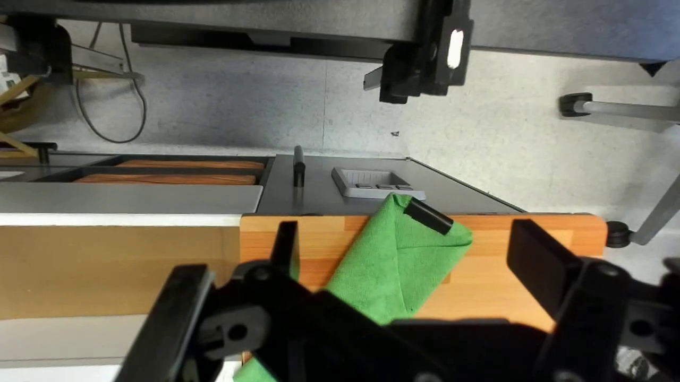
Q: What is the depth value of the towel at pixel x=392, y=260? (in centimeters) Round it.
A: About 38 centimeters
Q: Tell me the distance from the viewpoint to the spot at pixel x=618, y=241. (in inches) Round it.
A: About 40 inches
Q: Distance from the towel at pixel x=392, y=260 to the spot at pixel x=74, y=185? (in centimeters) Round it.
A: About 41 centimeters
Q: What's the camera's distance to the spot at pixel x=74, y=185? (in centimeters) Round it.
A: About 49 centimeters
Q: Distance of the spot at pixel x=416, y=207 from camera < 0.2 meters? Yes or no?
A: No
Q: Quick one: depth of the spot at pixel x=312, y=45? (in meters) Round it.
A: About 0.88 meters
